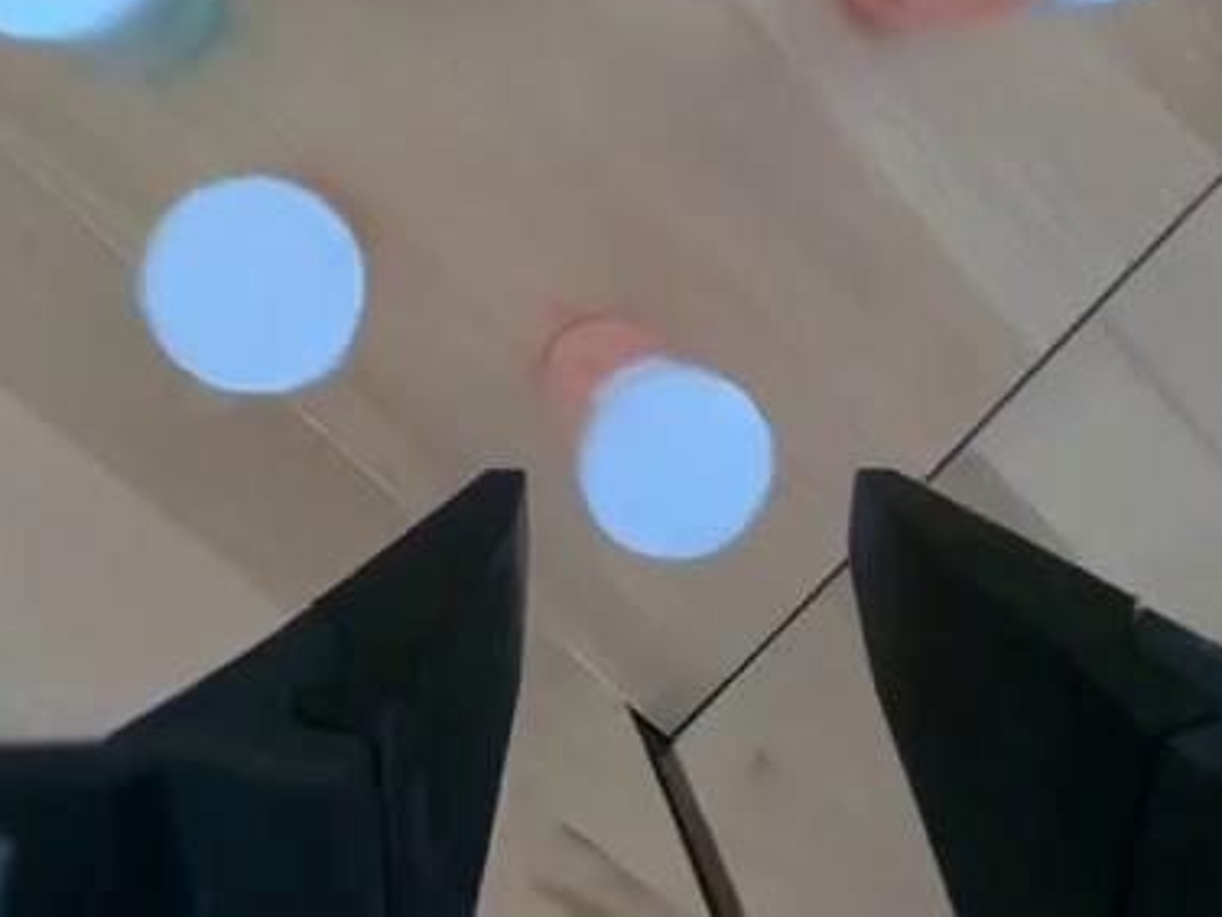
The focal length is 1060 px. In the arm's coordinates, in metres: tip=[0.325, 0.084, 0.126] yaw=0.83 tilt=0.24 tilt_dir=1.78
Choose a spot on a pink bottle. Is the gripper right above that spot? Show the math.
Pink bottle: at (674, 453)
Spot straight below the gripper: (652, 428)
Error right in the picture ≈ 0.003 m
Error up in the picture ≈ -0.004 m
Picture right, in the arm's axes = (cos(yaw), sin(yaw)) = (cos(0.83), sin(0.83)) = (0.675, 0.738)
Picture up, in the arm's axes = (-sin(yaw), cos(yaw)) = (-0.738, 0.675)
Move = error right × picture right + error up × picture up = 0.003 × (0.675, 0.738) + (-0.004) × (-0.738, 0.675) = (0.005, 0.000) m
New position = tip + move = (0.325, 0.084) + (0.005, 0.000) = (0.330, 0.084) m
Length of the move = √(0.005² + 0.000²) = 0.005 m
Lined up (within 0.02 m)? 0.005 < 0.02, so yes
